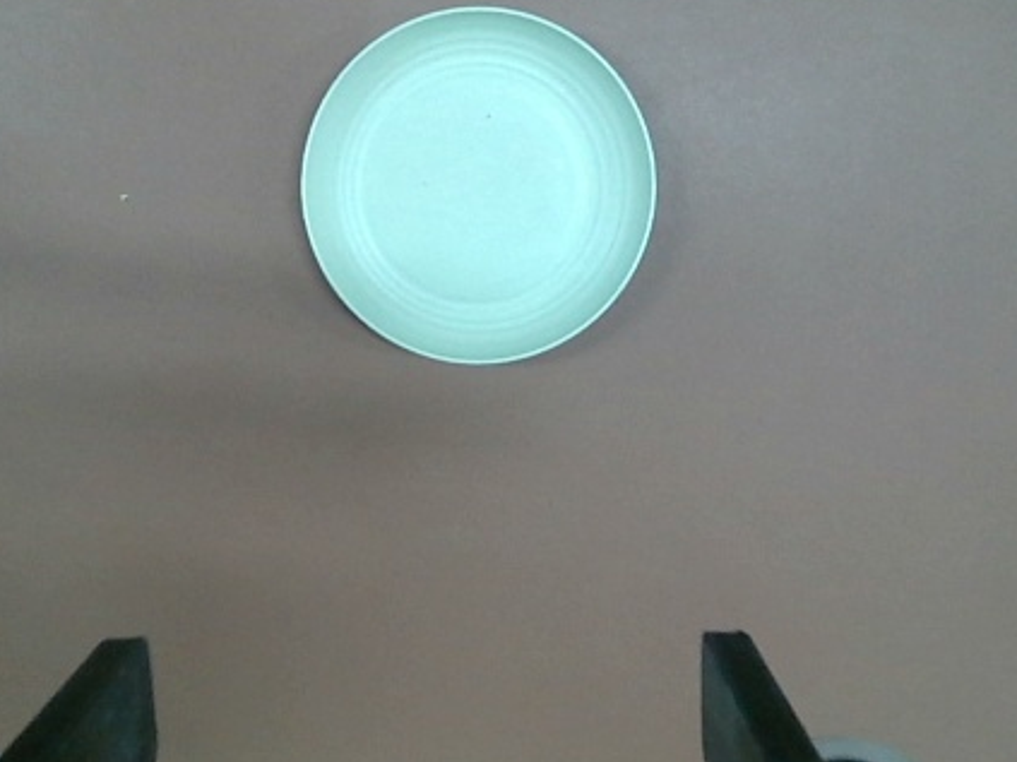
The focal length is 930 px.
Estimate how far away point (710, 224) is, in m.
0.614
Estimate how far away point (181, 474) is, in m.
0.644
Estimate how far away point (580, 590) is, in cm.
64.9
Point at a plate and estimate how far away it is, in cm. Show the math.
Location: (479, 155)
Edge pixels: (301, 185), (655, 185)
Apparent size = 655 - 301 = 354 px
Actual size ≈ 22.6 cm
Depth = focal length × actual size / apparent size = 930 × 22.6 / 354 = 59.4 cm
